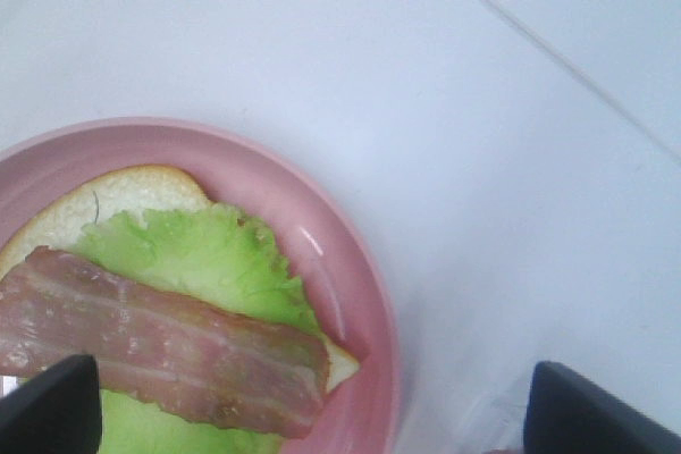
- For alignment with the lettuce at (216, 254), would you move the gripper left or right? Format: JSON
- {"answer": "left"}
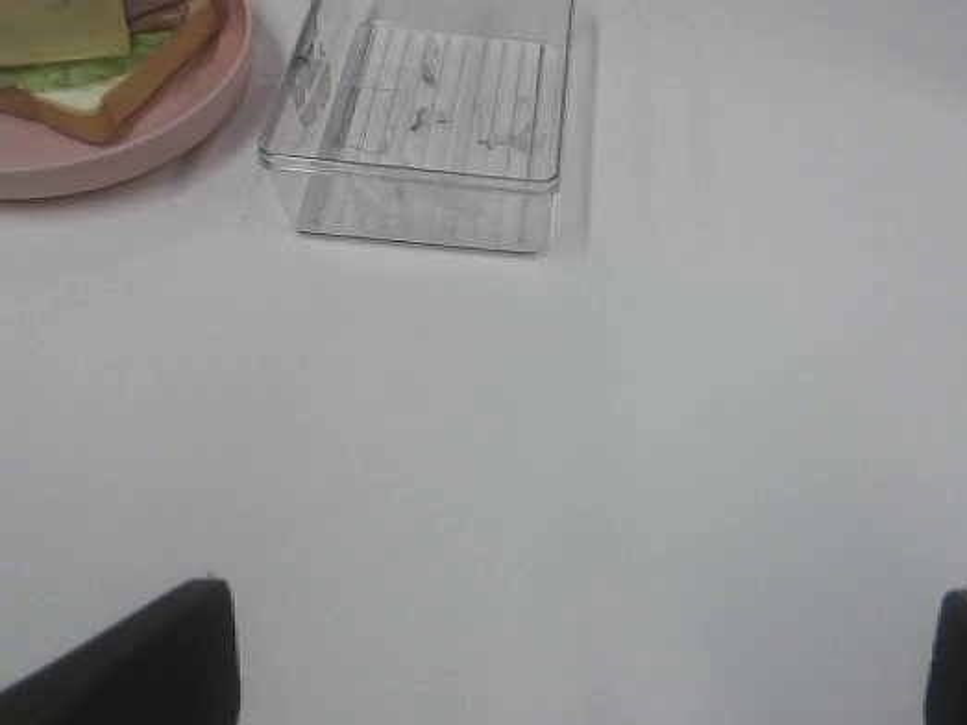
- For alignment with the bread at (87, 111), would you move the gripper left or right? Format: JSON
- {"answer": "left"}
